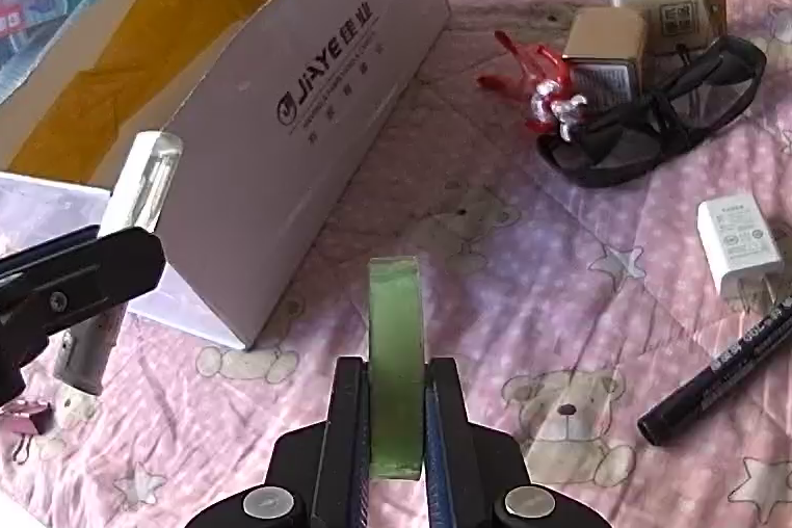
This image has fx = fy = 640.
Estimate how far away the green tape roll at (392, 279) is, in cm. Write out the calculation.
Physical size ~ 4.3 cm
Edges: (396, 258), (396, 478)
Size in pixels = 478 - 258 = 220 px
Distance from the camera = focal length * physical size / size in pixels = 640 * 4.3 / 220 = 12.5 cm
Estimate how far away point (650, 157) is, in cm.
32.2
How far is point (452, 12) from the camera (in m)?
0.490
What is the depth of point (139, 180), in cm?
18.5
